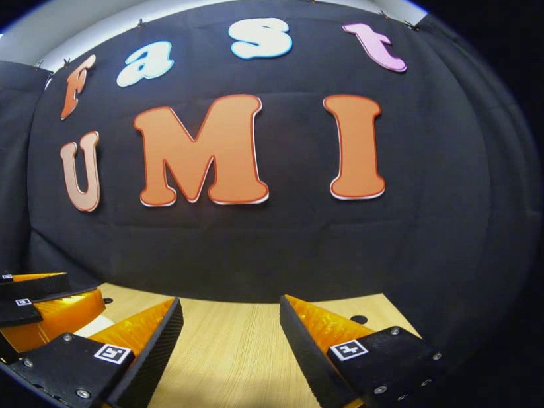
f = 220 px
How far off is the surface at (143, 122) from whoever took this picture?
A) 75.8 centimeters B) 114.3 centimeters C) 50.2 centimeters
C)
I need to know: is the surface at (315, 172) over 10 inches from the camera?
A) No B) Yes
B)
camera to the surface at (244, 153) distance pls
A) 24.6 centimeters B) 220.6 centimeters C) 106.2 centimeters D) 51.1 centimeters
D)
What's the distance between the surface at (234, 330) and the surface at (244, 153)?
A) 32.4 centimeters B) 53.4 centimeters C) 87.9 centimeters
B)
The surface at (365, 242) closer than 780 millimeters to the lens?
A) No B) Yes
B)
